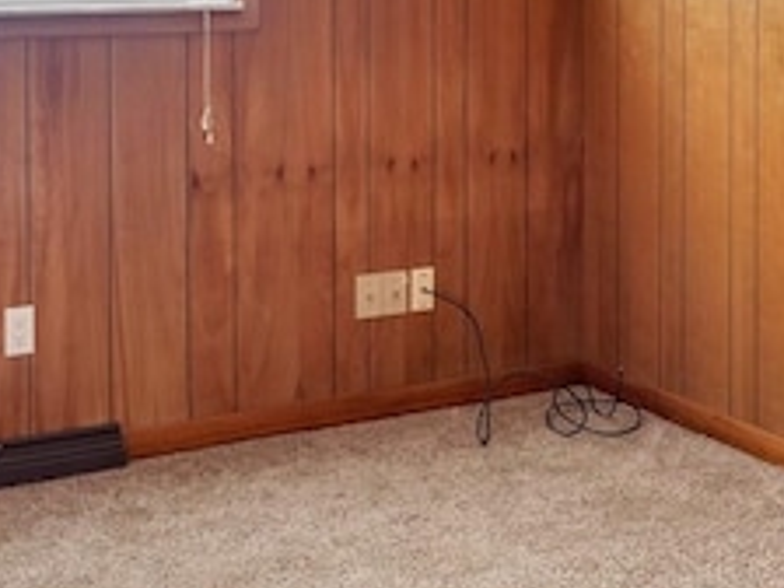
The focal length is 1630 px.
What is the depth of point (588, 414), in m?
4.359
